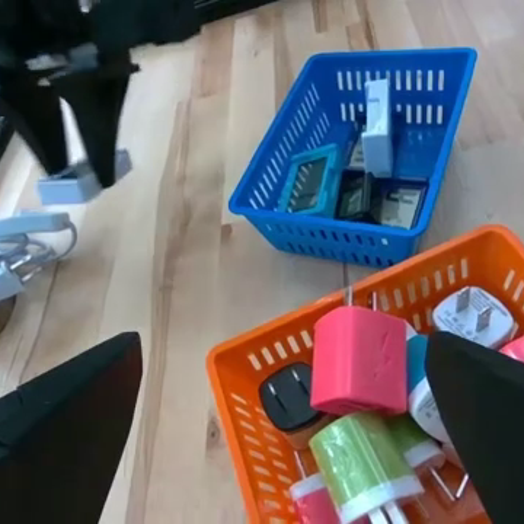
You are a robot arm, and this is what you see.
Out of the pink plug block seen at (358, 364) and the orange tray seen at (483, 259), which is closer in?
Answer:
The pink plug block.
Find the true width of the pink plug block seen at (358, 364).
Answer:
roughly 3.7 cm
